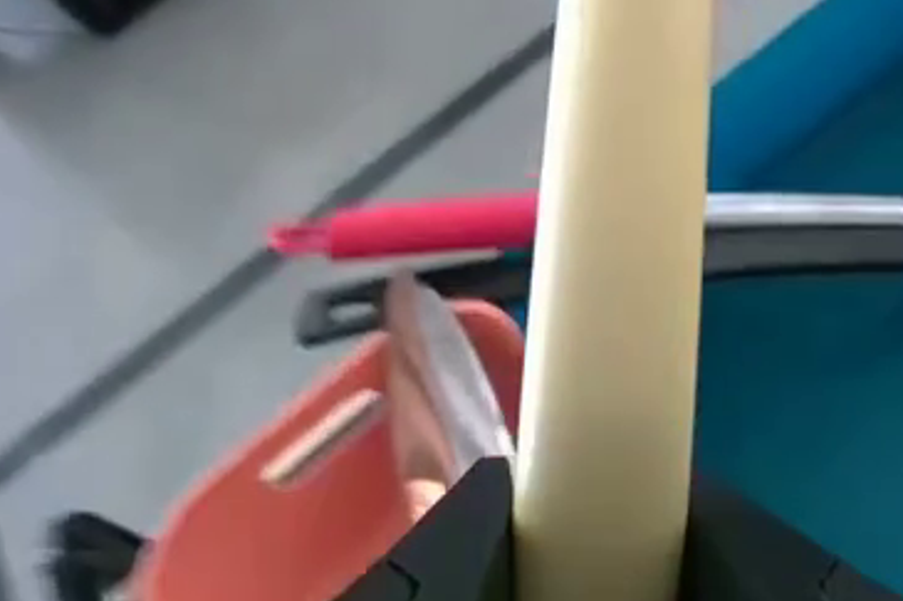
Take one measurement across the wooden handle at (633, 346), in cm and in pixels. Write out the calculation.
Real size ~ 1.8 cm
Edge pixels: (526, 339), (697, 351)
Size in pixels = sqrt((697 - 526)**2 + (351 - 339)**2) = 171 px
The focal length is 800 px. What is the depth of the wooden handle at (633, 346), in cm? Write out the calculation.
Distance from the camera = focal length * real size / size in pixels = 800 * 1.8 / 171 = 8.4 cm
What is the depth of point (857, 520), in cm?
26.8
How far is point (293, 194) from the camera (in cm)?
176.6
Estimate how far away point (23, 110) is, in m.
2.264
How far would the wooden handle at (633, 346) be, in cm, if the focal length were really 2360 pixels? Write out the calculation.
Distance from the camera = focal length * real size / size in pixels = 2360 * 1.8 / 171 = 24.8 cm
